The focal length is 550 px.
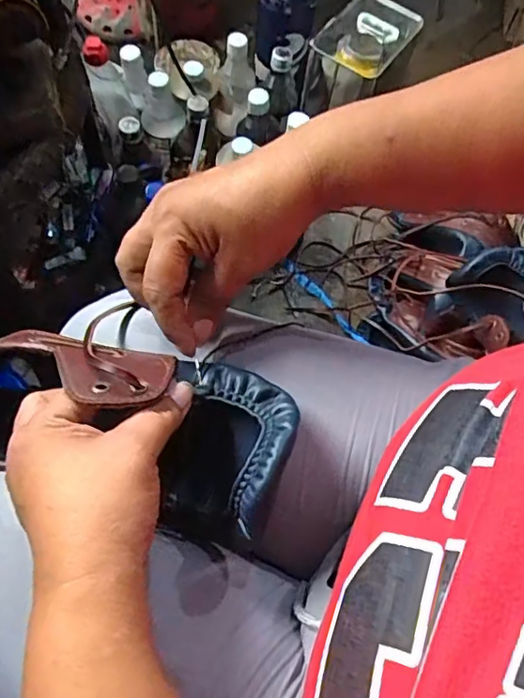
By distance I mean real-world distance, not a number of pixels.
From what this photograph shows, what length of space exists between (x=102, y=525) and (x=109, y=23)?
3.511 feet

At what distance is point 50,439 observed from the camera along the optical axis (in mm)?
249

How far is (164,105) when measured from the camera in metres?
0.83

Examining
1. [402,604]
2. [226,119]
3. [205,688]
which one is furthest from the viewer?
[226,119]

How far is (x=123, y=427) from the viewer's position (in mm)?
259

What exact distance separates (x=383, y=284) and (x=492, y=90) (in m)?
0.52

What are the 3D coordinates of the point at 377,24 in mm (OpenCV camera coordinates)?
(164, -460, 782)

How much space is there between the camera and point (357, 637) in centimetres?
20.3

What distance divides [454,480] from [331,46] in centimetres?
72.1

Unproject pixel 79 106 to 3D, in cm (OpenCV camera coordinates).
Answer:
(-21.7, -28.8, 65.4)

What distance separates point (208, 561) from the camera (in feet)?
1.05

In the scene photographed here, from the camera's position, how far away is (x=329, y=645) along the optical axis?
215 millimetres

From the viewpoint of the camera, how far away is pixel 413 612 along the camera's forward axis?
7.60 inches

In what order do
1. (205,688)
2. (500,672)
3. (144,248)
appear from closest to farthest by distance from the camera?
(500,672) < (205,688) < (144,248)

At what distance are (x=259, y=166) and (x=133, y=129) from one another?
524mm

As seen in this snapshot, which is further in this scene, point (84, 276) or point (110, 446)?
point (84, 276)

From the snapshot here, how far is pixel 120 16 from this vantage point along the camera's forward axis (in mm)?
1018

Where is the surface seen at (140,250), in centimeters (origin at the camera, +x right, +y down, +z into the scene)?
(-6.8, -5.6, 31.0)

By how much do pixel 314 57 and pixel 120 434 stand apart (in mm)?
696

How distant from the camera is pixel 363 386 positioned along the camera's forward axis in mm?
340

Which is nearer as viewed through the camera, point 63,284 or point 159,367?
point 159,367

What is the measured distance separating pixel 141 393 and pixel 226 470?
0.07 m

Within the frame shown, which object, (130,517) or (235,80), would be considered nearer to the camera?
(130,517)
